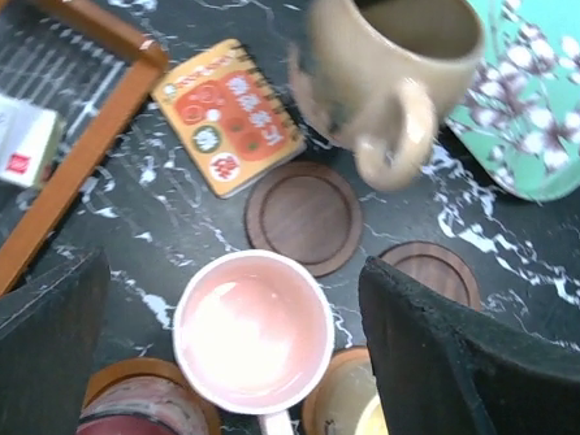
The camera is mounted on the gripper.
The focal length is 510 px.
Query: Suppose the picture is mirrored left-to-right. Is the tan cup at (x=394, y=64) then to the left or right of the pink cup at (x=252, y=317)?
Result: left
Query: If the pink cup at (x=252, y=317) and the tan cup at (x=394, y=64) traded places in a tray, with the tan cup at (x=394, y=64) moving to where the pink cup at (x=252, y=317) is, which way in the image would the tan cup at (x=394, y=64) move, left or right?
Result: left
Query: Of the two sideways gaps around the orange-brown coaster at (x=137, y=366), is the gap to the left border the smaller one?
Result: yes
